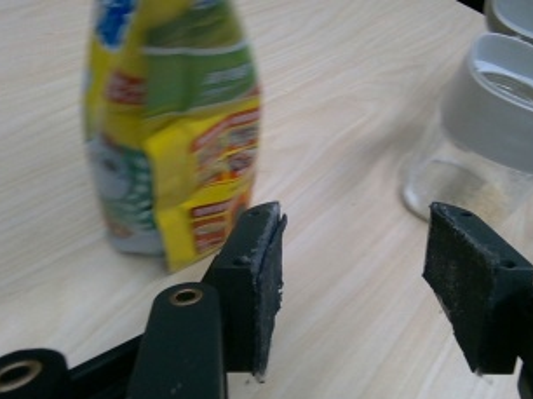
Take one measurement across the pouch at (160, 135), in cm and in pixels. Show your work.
Physical span ≈ 6.5 cm
Edge pixels: (84, 135), (258, 135)
Apparent span = 258 − 84 = 174 px
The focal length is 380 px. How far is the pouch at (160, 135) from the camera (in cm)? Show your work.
Distance from the camera = focal length × physical span ÷ apparent span = 380 × 6.5 ÷ 174 = 14.2 cm
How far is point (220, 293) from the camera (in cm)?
7.3
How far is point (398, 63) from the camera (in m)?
0.39
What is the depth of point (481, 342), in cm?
7.6
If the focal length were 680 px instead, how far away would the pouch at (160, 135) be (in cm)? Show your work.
Distance from the camera = focal length × physical span ÷ apparent span = 680 × 6.5 ÷ 174 = 25.4 cm
